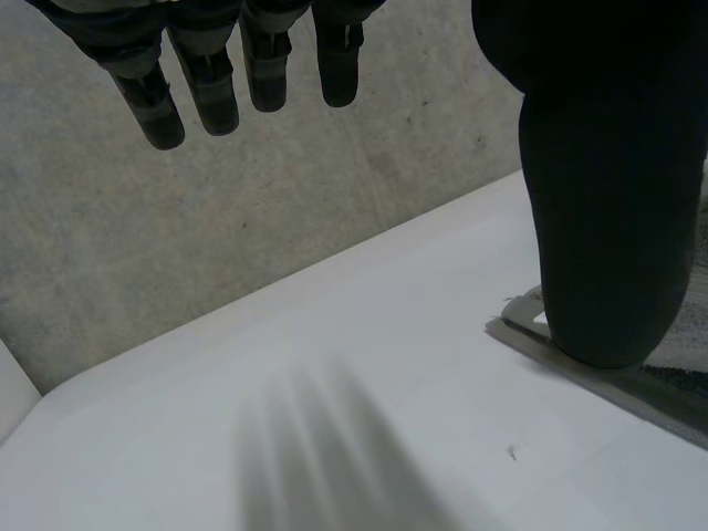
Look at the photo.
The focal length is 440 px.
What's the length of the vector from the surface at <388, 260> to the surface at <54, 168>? 45.4 cm
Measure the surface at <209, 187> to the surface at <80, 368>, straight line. 31.9 cm
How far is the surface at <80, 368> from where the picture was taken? 61.7 cm
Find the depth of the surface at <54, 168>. 56.3 cm
